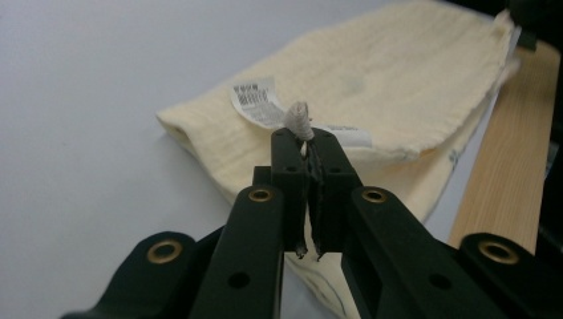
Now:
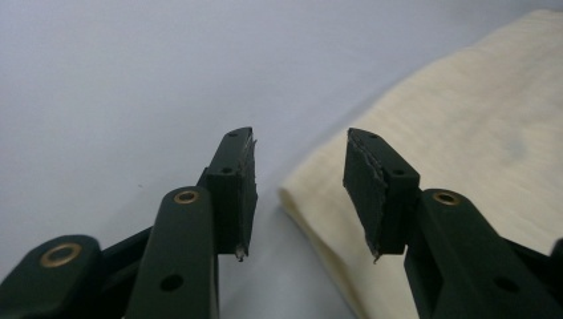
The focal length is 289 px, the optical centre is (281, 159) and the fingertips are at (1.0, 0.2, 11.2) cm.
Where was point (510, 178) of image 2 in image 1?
[349, 103]
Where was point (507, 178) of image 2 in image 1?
[347, 103]
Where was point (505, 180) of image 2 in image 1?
[344, 104]
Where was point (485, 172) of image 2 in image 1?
[329, 99]
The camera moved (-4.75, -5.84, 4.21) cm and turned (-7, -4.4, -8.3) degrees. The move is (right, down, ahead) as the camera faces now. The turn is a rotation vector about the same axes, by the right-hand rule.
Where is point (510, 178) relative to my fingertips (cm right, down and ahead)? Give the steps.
In image 1: (349, 103)
Lens distortion: small
Corrected for the turn = (349, 103) rotated by (7, 4.4, 8.3) degrees = (386, 76)
Disparity in x = 386 − 510 = -124 px
Pixels from centre = 386 − 281 = 105 px
Depth = (focal length × move right − pixels from centre × move ahead) / disparity = (289 × (-4.75) − 105 × 4.21) / (-124) = (-1372.75 − 442.05) / (-124) = -1814.8 / (-124) = 14.6 cm
Right of the camera = (x − centre x) × depth / focal length = (510 − 281) × 14.6 / 289 = 11.6 cm
Down from the camera = (y − centre y) × depth / focal length = (178 − 159) × 14.6 / 289 = 1.0 cm
From the fingertips = (right, down, depth) − fingertips = (11.6, 1.0, 14.6) − (1.0, 0.2, 11.2) = (10.6, 0.8, 3.4) cm
Between the fingers? no
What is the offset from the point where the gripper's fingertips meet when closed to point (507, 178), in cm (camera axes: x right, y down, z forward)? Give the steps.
In image 1: (347, 103)
Lens distortion: small
Corrected for the turn = (347, 103) rotated by (7, 4.4, 8.3) degrees = (384, 76)
Disparity in x = 384 − 507 = -123 px
Pixels from centre = 384 − 281 = 103 px
Depth = (focal length × move right − pixels from centre × move ahead) / disparity = (289 × (-4.75) − 103 × 4.21) / (-123) = (-1372.75 − 433.63) / (-123) = -1806.38 / (-123) = 14.7 cm
Right of the camera ≈ 11.7 cm
Down from the camera ≈ 1.0 cm
From the fingertips = (right, down, depth) − fingertips = (11.7, 1.0, 14.7) − (1.0, 0.2, 11.2) = (10.7, 0.8, 3.5) cm
Between the fingers? no
